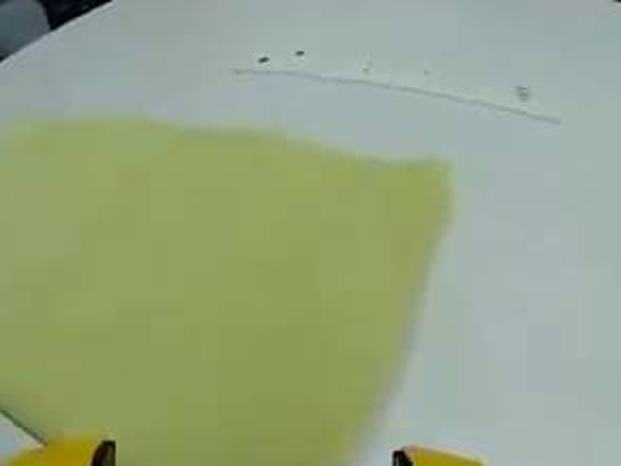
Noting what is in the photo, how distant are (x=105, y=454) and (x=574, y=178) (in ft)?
0.920

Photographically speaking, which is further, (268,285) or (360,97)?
(360,97)

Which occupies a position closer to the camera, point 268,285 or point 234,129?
point 268,285

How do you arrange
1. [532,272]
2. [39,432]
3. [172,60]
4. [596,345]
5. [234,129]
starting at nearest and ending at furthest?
[39,432], [596,345], [532,272], [234,129], [172,60]

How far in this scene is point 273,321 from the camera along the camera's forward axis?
0.183m

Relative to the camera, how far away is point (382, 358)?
0.170 metres

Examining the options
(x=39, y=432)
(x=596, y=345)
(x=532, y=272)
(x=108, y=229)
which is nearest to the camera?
(x=39, y=432)

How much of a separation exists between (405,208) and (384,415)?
11.0cm

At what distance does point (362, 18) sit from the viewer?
0.477 metres

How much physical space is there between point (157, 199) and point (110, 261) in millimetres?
50

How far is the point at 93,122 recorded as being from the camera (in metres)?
0.332

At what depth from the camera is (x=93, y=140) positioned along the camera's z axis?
30.8cm

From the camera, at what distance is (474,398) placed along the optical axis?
0.510 feet

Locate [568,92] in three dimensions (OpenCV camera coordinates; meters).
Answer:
(0.227, -0.120, 0.333)

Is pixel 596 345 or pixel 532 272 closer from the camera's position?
pixel 596 345

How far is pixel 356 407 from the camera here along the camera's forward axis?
155 millimetres

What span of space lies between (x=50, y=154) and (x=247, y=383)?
9.84 inches

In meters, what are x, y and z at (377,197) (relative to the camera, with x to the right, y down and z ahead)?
(0.036, -0.018, 0.236)

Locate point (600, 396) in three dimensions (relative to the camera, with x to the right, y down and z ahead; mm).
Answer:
(121, 64, 148)

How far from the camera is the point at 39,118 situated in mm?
360

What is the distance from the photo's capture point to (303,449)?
14.4cm

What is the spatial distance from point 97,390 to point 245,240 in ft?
0.323

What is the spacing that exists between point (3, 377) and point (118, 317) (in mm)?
64
